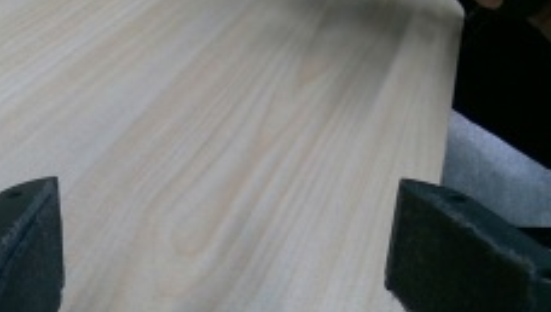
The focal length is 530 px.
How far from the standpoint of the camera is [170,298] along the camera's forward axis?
12.8 cm

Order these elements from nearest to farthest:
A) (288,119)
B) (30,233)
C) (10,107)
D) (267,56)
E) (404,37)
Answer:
(30,233) < (10,107) < (288,119) < (267,56) < (404,37)

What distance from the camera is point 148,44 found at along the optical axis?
19.3 centimetres

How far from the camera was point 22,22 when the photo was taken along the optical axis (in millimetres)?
169

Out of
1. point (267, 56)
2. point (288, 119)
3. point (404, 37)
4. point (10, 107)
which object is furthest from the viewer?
point (404, 37)

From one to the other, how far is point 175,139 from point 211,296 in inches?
2.17

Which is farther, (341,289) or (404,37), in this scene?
(404,37)

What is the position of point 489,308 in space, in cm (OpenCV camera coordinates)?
(2.9, 2.1, 7.8)

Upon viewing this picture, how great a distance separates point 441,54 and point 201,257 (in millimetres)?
208

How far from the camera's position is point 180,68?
0.631 feet

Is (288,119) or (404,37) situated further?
(404,37)

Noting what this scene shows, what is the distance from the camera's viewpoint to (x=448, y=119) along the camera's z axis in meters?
0.26

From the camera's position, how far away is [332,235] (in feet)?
0.56

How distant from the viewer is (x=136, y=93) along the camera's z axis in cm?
17.3

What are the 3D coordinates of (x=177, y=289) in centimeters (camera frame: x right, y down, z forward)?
(-2.5, 3.4, 13.1)

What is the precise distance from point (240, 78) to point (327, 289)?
3.52 inches

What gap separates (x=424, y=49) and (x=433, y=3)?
6.5 centimetres

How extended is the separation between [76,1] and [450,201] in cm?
15.7

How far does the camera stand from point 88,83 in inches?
6.50

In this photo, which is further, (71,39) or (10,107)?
(71,39)

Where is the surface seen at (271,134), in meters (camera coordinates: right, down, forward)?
(-0.002, -0.008, 0.191)

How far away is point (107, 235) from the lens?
13.1 cm

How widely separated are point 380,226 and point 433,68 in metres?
0.13
